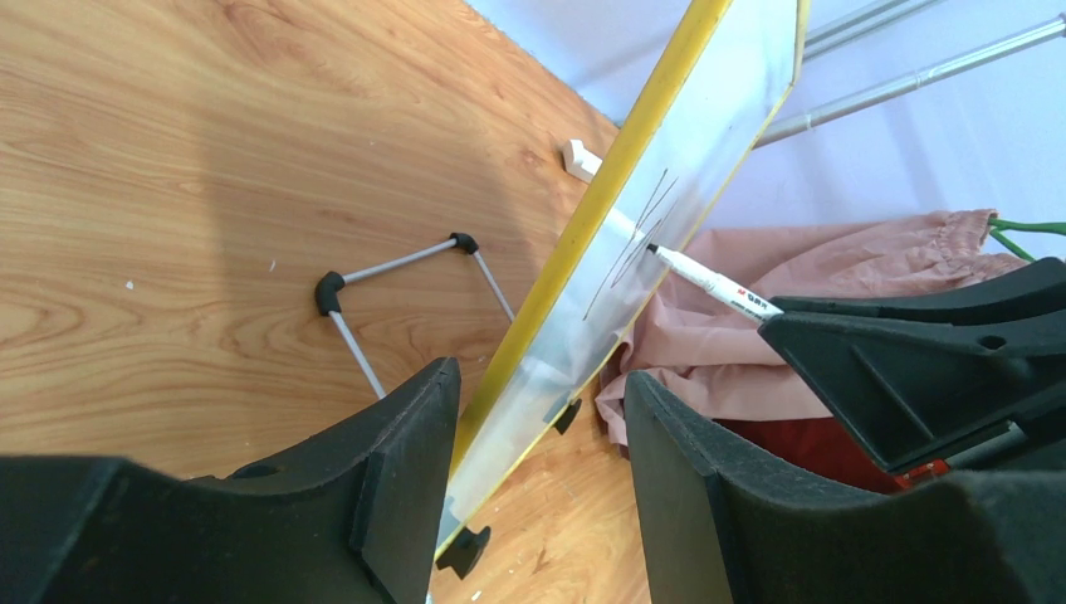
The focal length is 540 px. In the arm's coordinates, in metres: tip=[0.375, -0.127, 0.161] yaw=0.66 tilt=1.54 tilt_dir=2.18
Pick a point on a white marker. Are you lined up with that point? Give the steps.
White marker: at (715, 283)
Spot straight below the gripper: (539, 375)
Gap right in the picture ≈ 0.081 m
Gap up in the picture ≈ 0.072 m
Picture right, in the arm's axes = (cos(yaw), sin(yaw)) = (cos(0.66), sin(0.66)) = (0.790, 0.613)
Picture up, in the arm's axes = (-sin(yaw), cos(yaw)) = (-0.613, 0.790)
Move = gap right × picture right + gap up × picture up = 0.081 × (0.790, 0.613) + 0.072 × (-0.613, 0.790) = (0.020, 0.107) m
Goal = tip + move = (0.375, -0.127) + (0.020, 0.107) = (0.395, -0.020) m
Length of the move = √(0.020² + 0.107²) = 0.109 m
Lined up (within 0.02 m)? 0.109 ≥ 0.02, so no
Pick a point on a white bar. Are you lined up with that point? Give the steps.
White bar: at (335, 315)
Spot straight below the gripper: (539, 375)
Gap right in the picture ≈ 0.019 m, after correcting for the viewing angle (in raw pixels, the point is left of the landing spot)
Gap up in the picture ≈ 0.088 m
Picture right, in the arm's axes = (cos(yaw), sin(yaw)) = (cos(0.66), sin(0.66)) = (0.790, 0.613)
Picture up, in the arm's axes = (-sin(yaw), cos(yaw)) = (-0.613, 0.790)
Move = gap right × picture right + gap up × picture up = 0.019 × (0.790, 0.613) + 0.088 × (-0.613, 0.790) = (-0.039, 0.081) m
Goal = tip + move = (0.375, -0.127) + (-0.039, 0.081) = (0.336, -0.046) m
Length of the move = √((-0.039)² + 0.081²) = 0.090 m
Lined up (within 0.02 m)? 0.090 ≥ 0.02, so no
